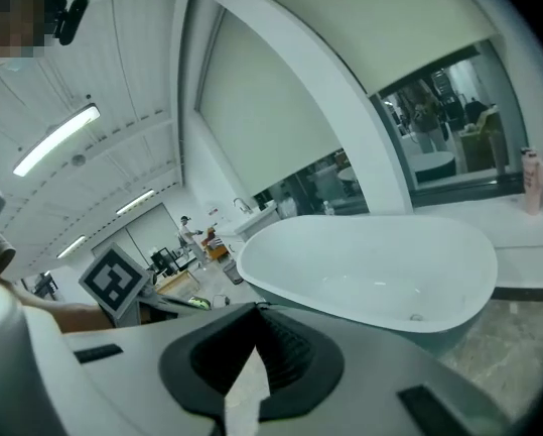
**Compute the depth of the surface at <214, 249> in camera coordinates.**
3255mm

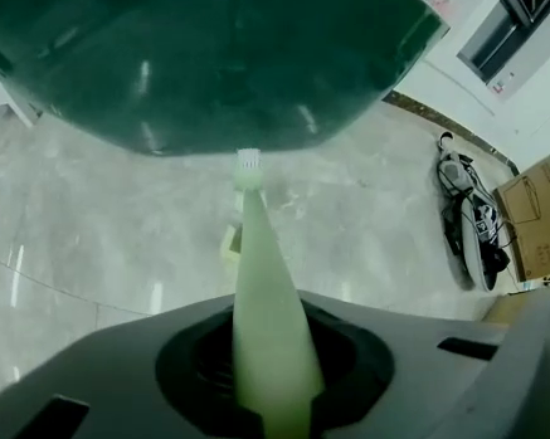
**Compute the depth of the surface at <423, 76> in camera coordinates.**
671mm

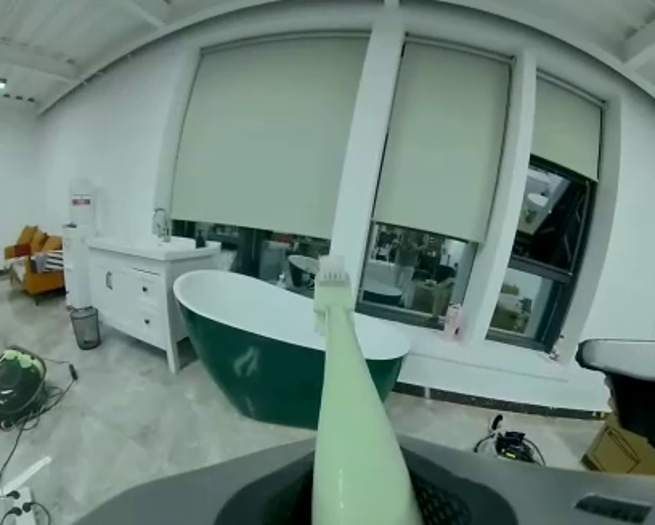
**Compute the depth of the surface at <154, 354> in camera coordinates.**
1575mm

